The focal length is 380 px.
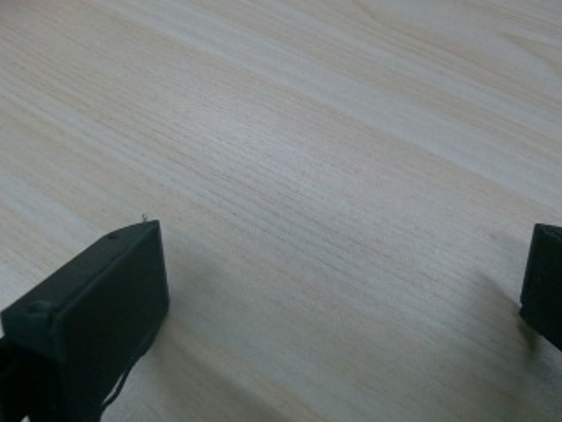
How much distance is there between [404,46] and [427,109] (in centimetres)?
3.2

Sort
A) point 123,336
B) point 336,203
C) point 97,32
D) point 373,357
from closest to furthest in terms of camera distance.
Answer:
point 123,336
point 373,357
point 336,203
point 97,32

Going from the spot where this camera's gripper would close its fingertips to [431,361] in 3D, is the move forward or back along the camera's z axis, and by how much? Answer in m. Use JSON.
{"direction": "back", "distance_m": 0.021}

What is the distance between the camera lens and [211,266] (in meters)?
0.105

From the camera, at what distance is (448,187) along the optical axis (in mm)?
113

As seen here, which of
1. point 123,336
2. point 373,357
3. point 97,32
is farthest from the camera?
point 97,32

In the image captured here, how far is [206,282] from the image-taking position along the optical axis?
10.3 cm

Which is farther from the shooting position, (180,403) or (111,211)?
(111,211)

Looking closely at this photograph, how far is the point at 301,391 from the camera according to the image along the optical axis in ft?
0.293

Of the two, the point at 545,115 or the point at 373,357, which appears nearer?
the point at 373,357

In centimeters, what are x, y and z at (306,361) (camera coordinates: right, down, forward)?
(0.6, 3.7, 9.2)

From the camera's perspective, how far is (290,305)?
99 mm

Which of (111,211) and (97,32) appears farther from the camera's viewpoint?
(97,32)

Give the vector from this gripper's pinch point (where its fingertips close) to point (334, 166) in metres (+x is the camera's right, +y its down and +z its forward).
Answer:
(-0.001, -0.020, 0.007)

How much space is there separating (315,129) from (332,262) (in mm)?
47

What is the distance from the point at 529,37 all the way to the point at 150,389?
0.177 meters

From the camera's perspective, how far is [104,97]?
5.37 inches

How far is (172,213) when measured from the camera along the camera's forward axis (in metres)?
0.113

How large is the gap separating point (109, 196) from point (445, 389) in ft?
0.345

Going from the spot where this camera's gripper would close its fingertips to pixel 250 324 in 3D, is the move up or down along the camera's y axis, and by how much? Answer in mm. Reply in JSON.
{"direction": "down", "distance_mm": 22}

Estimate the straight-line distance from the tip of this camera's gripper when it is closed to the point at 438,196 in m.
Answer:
0.032

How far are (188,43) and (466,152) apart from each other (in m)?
0.109

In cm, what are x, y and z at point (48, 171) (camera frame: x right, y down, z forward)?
(-7.1, -1.2, 12.3)

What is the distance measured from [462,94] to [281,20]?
0.076 meters

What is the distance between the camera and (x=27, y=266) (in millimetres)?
108

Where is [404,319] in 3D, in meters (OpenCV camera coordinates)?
(0.032, 0.028, 0.095)

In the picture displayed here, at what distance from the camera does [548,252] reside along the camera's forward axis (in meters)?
0.073
